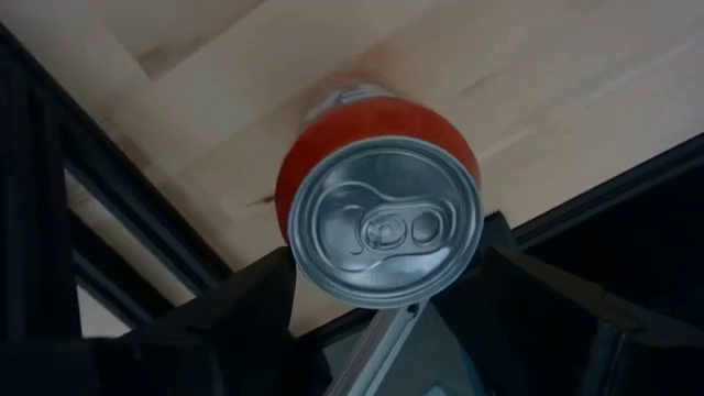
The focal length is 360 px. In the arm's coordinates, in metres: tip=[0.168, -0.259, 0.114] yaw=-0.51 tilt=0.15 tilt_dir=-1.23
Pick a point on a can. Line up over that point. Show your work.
Can: pixel (377, 198)
Going straight down, the gripper lands at: (387, 264)
Gap right in the picture ~ -0.004 m
Gap up in the picture ~ 0.024 m
Picture right, in the arm's axes = (cos(yaw), sin(yaw)) = (cos(-0.51), sin(-0.51)) = (0.873, -0.488)
Picture up, in the arm's axes = (-sin(yaw), cos(yaw)) = (0.488, 0.873)
Move = gap right * picture right + gap up * picture up = -0.004 * (0.873, -0.488) + 0.024 * (0.488, 0.873) = (0.008, 0.023) m
Target = tip + move = (0.168, -0.259) + (0.008, 0.023) = (0.176, -0.236) m
Length of the move = sqrt(0.008**2 + 0.023**2) = 0.024 m
Lined up to begin with (within 0.02 m)? 0.024 >= 0.02, so no
